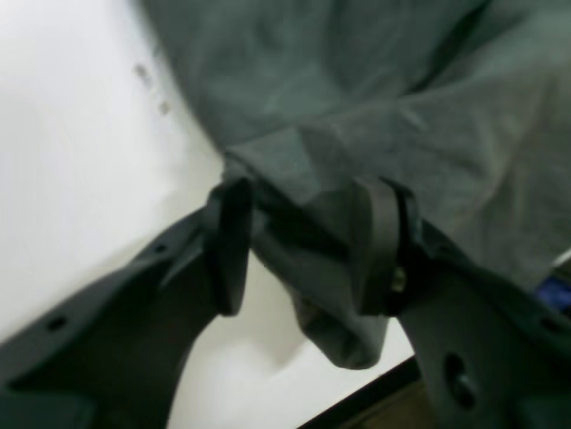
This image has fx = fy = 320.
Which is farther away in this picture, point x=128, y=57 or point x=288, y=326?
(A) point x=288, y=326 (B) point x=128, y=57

A

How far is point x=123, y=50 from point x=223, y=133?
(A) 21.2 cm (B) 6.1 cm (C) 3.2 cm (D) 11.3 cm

B

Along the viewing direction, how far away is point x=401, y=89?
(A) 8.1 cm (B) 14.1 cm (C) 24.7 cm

B

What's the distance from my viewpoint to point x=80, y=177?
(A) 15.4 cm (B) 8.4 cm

A

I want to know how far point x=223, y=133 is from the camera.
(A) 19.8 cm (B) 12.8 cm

B

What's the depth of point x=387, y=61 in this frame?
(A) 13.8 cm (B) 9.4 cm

A

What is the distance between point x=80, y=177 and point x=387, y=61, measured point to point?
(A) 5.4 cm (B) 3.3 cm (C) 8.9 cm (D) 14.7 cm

D

